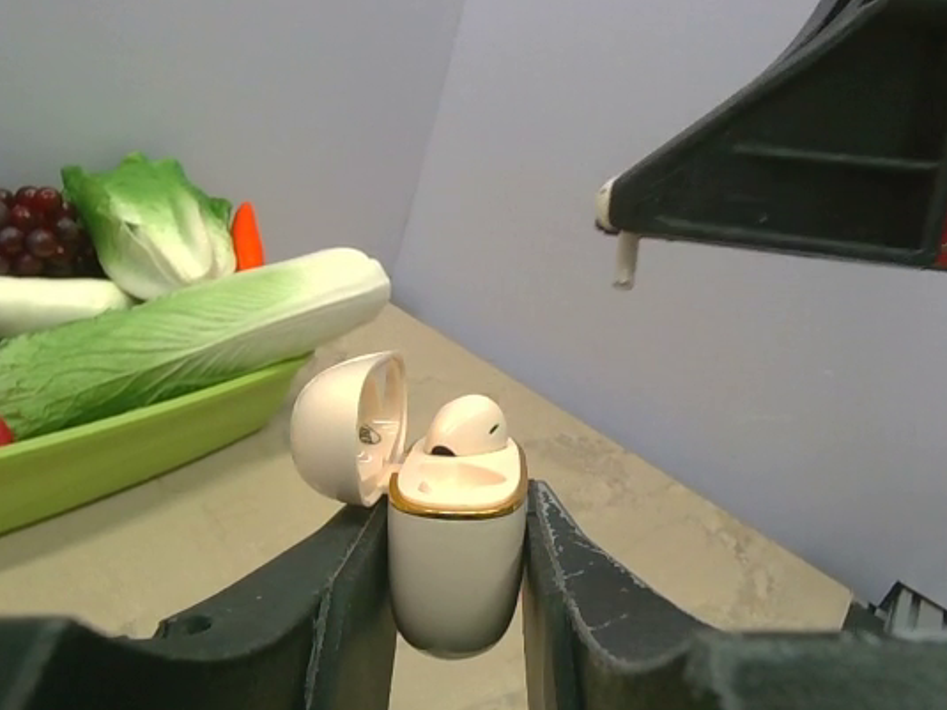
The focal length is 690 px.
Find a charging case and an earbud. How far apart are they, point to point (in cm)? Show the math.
Charging case: pixel (455, 507), depth ≈ 10.5 cm
Earbud: pixel (471, 427), depth ≈ 13.2 cm
Gap in the image plane ≈ 1.1 cm
Depth gap = 13.2 - 10.5 = 2.7 cm
Distance = √(gap in the image plane² + depth gap²) = √(1.1² + 2.7²) = 2.9 cm
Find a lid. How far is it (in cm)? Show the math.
Location: (349, 413)
Edges: (348, 362), (348, 503)
Apparent span = 503 - 362 = 141 px
True span ≈ 2.3 cm
Depth = focal length × true span / apparent span = 690 × 2.3 / 141 = 11.3 cm
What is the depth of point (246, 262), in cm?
60.4
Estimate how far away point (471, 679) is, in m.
0.432
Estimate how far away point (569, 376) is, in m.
0.863
